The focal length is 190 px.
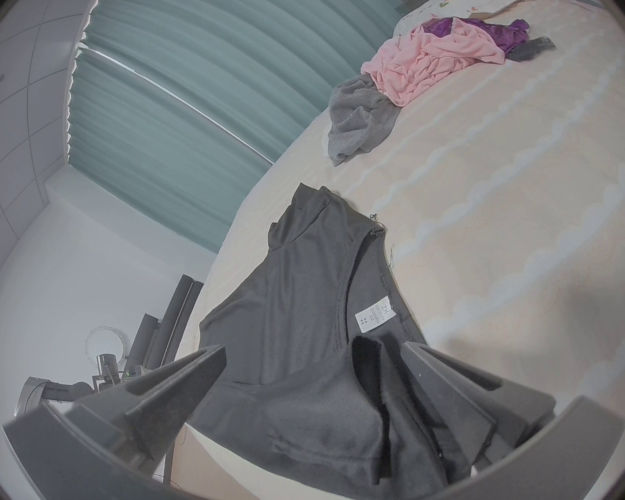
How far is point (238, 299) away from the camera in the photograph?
410mm

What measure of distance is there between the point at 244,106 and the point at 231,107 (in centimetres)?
11.3

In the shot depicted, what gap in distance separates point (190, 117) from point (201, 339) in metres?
1.765

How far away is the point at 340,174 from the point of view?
13.69 inches

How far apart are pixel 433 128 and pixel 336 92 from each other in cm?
20.4

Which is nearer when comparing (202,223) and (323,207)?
(323,207)

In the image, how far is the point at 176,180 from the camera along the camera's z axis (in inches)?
69.08

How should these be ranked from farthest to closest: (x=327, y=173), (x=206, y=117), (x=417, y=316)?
(x=206, y=117), (x=327, y=173), (x=417, y=316)

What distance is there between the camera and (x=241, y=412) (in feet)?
0.663

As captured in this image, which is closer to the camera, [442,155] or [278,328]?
[442,155]

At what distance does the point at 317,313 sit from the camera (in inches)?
8.17

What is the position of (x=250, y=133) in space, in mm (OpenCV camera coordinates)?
(-514, -973, 1427)

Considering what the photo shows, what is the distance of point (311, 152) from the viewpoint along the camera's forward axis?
2.029 ft

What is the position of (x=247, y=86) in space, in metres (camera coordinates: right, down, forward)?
(-0.486, -1.228, 1.145)

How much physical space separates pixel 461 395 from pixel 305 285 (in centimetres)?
21.8

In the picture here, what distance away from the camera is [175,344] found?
1673 mm

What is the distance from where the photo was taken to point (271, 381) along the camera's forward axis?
0.195m

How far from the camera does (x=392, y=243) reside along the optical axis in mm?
183

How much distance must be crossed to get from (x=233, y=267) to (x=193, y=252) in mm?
2238

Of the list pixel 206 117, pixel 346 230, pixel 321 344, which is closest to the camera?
pixel 321 344

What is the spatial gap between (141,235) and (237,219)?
178.0 cm

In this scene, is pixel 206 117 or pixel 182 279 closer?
pixel 206 117

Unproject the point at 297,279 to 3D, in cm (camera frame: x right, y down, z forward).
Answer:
(-2.1, 4.1, 27.3)
